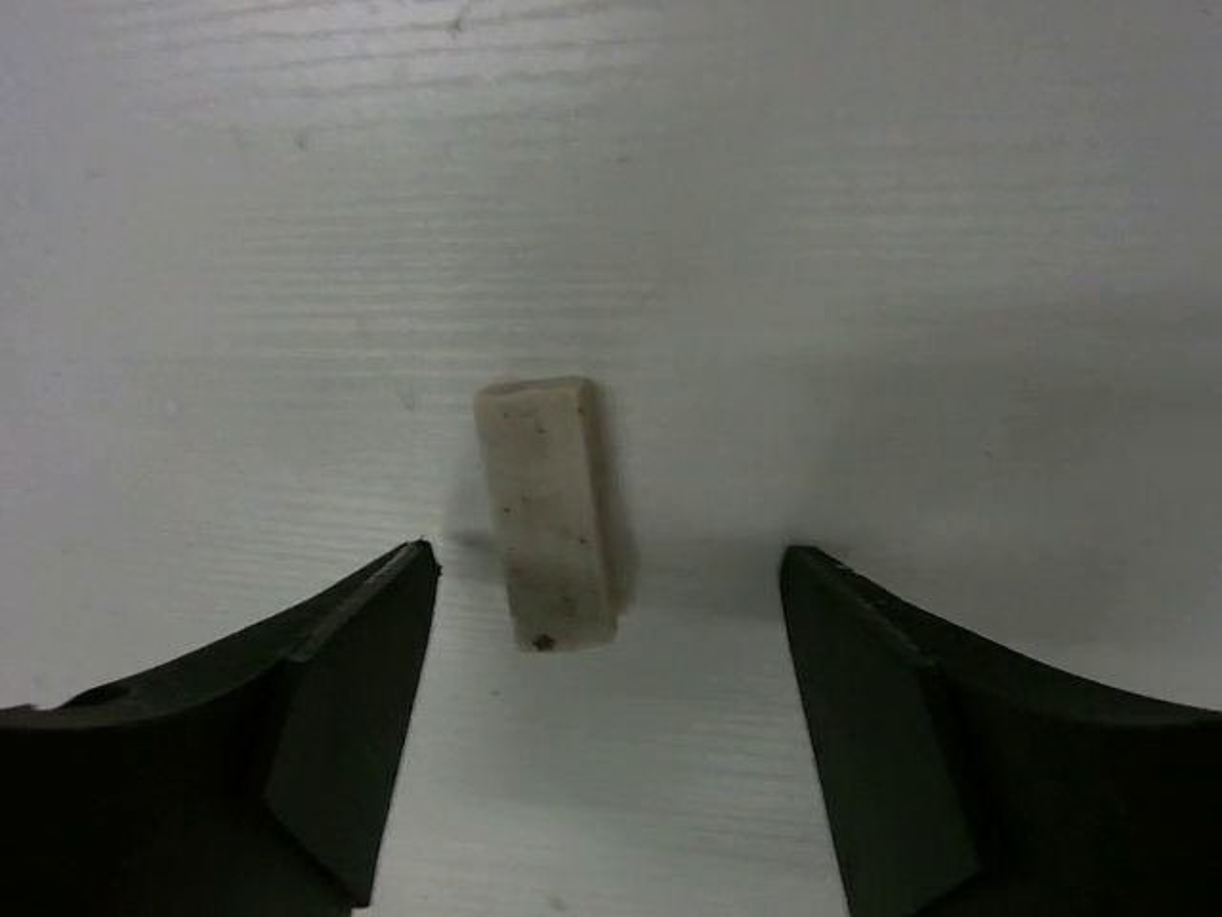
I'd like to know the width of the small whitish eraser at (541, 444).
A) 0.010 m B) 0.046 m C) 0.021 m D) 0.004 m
C
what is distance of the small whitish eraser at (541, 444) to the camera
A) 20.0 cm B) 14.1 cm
B
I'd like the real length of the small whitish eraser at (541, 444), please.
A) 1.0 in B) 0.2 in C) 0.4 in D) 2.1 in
D
